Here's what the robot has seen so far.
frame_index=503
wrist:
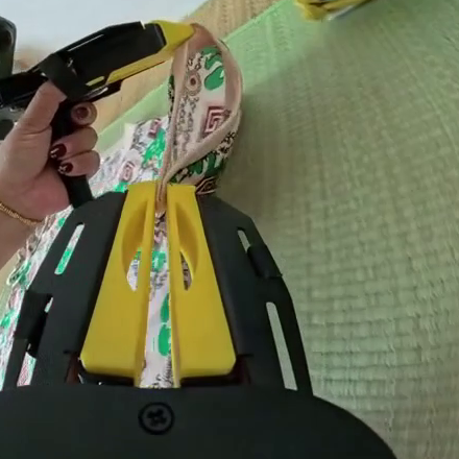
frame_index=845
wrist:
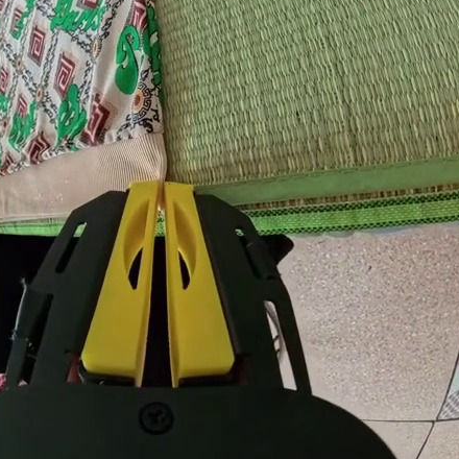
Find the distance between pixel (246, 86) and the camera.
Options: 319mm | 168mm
168mm
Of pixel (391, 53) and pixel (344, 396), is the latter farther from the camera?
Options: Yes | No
Yes
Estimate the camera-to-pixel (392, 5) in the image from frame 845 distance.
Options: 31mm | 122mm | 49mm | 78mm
122mm
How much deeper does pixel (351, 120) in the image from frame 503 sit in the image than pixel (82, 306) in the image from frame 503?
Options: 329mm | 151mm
151mm
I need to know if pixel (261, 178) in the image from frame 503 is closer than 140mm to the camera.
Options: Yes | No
No
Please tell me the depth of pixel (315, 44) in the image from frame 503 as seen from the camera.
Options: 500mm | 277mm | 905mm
277mm
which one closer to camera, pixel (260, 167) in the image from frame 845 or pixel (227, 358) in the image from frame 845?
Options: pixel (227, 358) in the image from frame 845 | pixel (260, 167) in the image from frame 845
pixel (227, 358) in the image from frame 845
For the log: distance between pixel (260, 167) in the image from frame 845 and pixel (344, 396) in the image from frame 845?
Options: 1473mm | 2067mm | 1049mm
1049mm
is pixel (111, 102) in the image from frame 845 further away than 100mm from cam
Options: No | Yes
Yes
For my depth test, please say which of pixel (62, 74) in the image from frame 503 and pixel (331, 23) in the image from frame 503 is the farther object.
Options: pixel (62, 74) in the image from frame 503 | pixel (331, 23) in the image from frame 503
pixel (331, 23) in the image from frame 503
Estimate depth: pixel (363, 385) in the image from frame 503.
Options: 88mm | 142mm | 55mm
142mm
